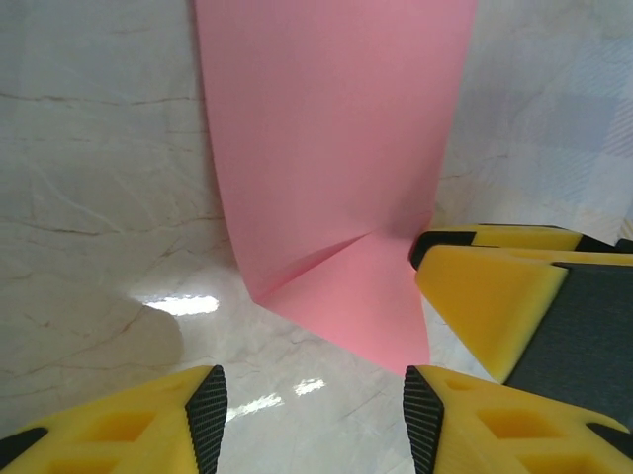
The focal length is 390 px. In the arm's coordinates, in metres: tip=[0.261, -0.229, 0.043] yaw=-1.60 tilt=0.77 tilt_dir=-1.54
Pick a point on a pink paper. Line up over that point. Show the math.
Pink paper: at (330, 94)
Spot straight below the gripper: (248, 336)
Gap right in the image ≈ 0.030 m
Gap up in the image ≈ 0.063 m
Image right, in the arm's axes = (cos(yaw), sin(yaw)) = (cos(-1.60), sin(-1.60)) = (-0.029, -1.000)
Image up, in the arm's axes = (-sin(yaw), cos(yaw)) = (1.000, -0.029)
Move = gap right · image right + gap up · image up = 0.030 · (-0.029, -1.000) + 0.063 · (1.000, -0.029) = (0.062, -0.032) m
Target = tip + move = (0.261, -0.229) + (0.062, -0.032) = (0.323, -0.261) m
Length of the move = √(0.062² + (-0.032)²) = 0.070 m
Lined up before the move (within 0.02 m)? 0.070 ≥ 0.02, so no
